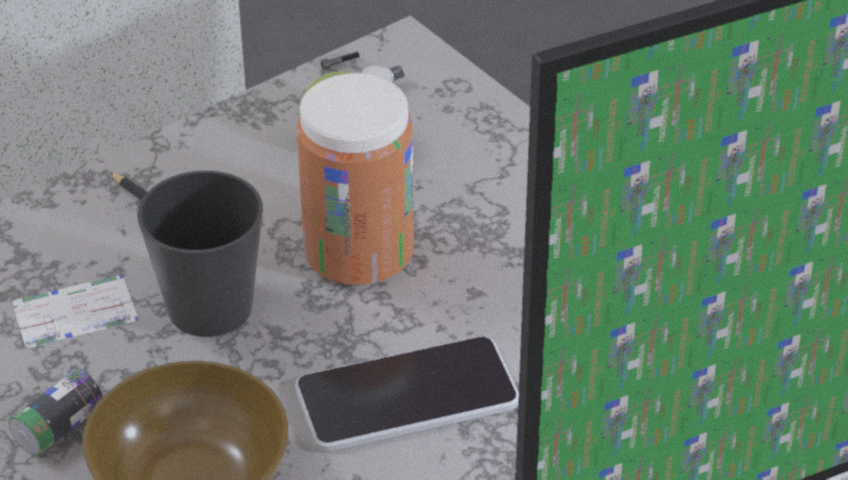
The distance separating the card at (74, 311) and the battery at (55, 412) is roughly 0.13 m.
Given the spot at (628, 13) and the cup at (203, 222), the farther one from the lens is the spot at (628, 13).
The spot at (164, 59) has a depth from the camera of 2.09 m.
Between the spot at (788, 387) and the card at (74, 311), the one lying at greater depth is the card at (74, 311).
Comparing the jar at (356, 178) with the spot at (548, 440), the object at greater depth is the jar at (356, 178).
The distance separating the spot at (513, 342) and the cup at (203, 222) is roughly 0.25 m.
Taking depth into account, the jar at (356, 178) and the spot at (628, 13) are 2.01 m apart.
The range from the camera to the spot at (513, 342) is 1.50 m.
